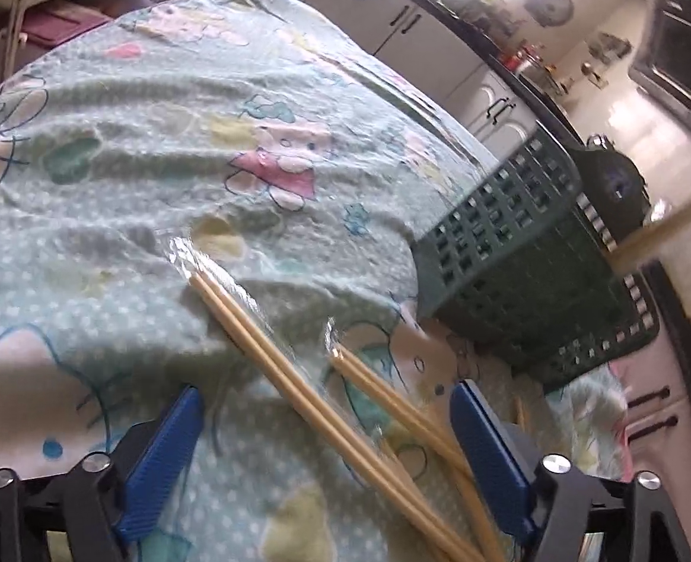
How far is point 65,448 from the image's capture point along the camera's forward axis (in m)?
0.073

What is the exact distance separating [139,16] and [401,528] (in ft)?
1.224

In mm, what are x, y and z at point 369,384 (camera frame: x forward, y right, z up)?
(149, 10, -43)

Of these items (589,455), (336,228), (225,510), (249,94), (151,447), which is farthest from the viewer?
(589,455)

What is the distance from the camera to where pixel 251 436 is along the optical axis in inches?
4.47

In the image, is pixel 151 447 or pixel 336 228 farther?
pixel 336 228

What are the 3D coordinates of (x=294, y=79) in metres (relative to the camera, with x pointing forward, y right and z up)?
(0.277, -0.041, 0.172)

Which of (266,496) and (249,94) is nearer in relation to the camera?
(266,496)

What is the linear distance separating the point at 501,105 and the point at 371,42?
657 mm

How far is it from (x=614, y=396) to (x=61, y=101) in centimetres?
64.6

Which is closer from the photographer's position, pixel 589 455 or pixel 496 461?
pixel 496 461

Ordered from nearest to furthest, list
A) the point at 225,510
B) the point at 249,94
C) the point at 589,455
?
the point at 225,510 → the point at 249,94 → the point at 589,455

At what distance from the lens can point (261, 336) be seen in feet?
0.409

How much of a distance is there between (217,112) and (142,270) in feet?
0.404

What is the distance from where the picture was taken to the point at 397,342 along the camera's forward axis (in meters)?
0.184

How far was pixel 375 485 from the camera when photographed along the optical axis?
125 millimetres

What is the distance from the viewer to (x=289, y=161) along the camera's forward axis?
20.5 centimetres

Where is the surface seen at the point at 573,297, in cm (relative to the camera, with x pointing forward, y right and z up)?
(18.8, 13.7, -0.8)

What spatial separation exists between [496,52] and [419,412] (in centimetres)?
215.3

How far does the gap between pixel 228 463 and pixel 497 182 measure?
19.9 centimetres

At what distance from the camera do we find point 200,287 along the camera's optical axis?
12.2 cm

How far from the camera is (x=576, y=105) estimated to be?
5.059 ft

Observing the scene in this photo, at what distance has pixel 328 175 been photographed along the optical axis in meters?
0.222
